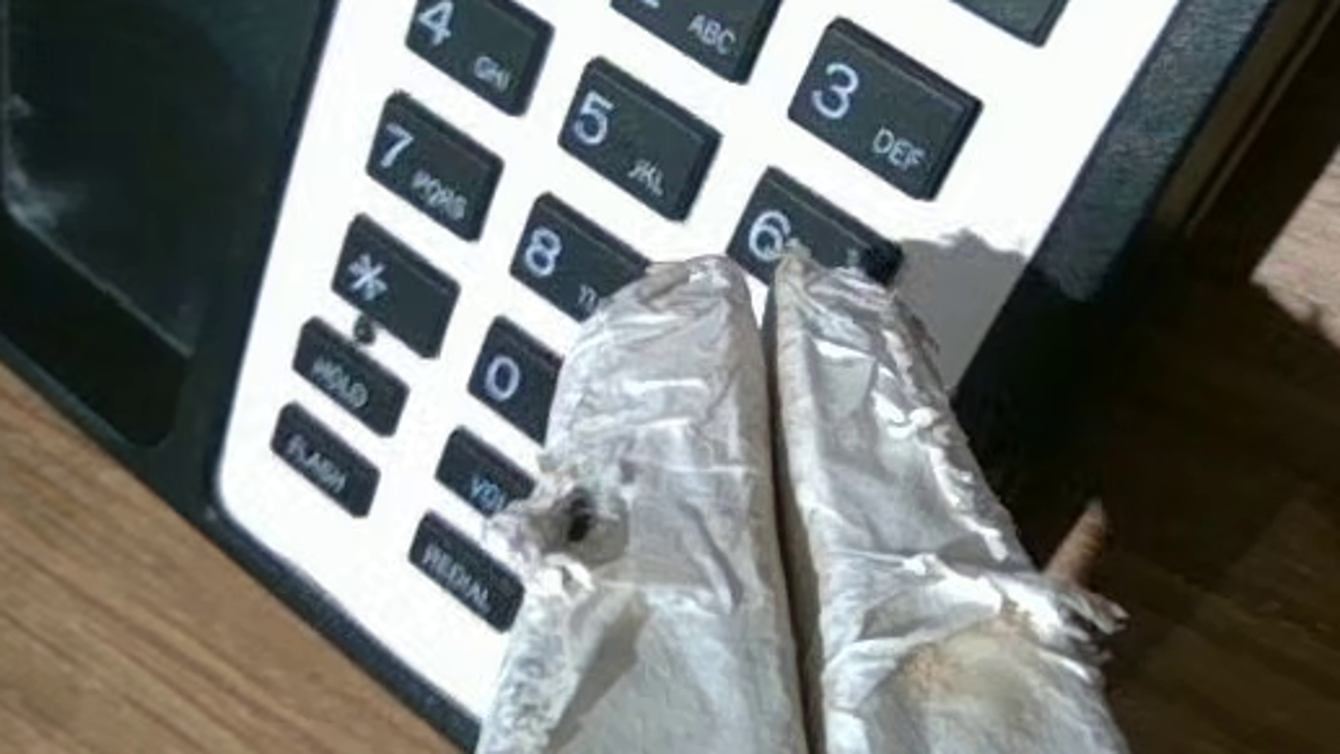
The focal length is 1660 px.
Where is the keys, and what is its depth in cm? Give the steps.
Location: (644, 138)
Opposite edges: (573, 100), (700, 180)
Span in the image = √((700 - 573)² + (180 - 100)²) = 150 px
Actual span ≈ 1.5 cm
Distance = focal length · actual span / span in the image = 1660 · 1.5 / 150 = 16.6 cm
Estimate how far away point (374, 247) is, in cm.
17.5
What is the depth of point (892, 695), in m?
0.08
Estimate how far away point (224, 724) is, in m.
0.26
